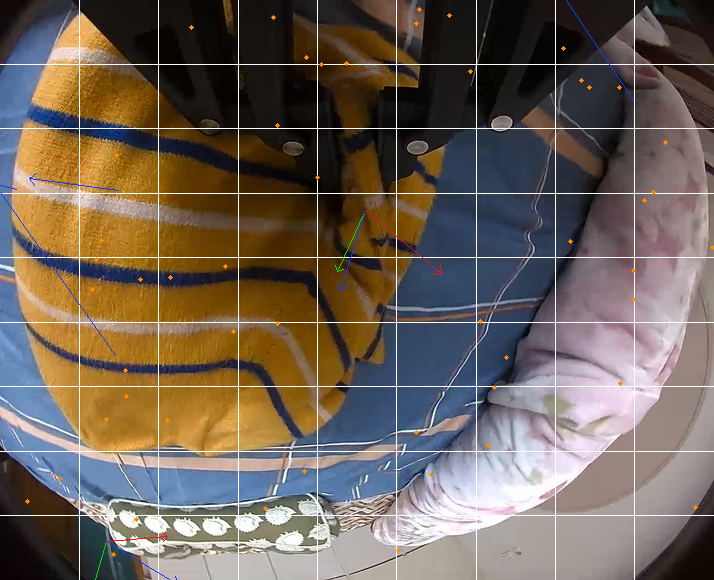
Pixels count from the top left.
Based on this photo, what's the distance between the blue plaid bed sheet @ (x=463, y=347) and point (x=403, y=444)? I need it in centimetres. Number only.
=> 18.8
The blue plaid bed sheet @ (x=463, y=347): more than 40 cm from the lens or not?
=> nope
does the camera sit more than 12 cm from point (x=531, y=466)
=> yep
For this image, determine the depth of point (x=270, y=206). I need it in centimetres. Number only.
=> 9.8
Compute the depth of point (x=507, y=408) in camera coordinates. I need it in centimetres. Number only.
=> 32.8
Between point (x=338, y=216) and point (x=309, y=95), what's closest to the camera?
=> point (x=309, y=95)
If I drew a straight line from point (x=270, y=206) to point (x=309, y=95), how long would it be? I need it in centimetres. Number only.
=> 4.7
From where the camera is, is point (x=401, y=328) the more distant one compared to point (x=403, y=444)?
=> nope
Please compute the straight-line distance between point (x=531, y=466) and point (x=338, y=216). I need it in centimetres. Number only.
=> 42.4
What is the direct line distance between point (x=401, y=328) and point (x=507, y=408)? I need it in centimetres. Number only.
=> 25.7
